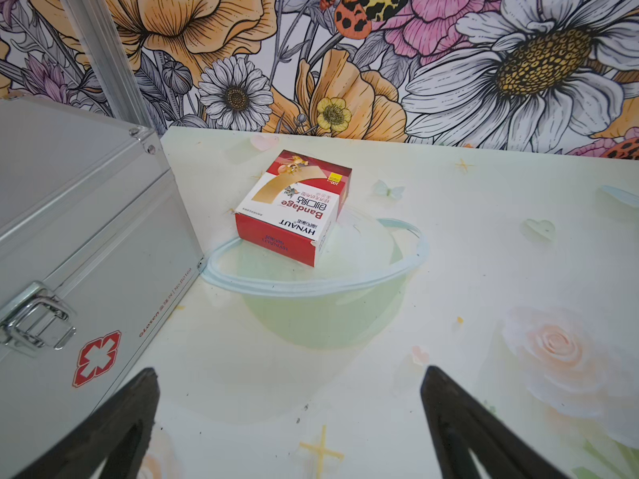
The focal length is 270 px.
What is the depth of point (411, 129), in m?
0.464
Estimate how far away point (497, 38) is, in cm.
35.9
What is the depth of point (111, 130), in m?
0.195
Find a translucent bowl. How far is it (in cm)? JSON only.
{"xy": [417, 248], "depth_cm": 33.2}
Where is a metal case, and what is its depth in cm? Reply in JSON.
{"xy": [42, 228], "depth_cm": 14.8}
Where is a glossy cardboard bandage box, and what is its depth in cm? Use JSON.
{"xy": [294, 208], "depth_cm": 31.2}
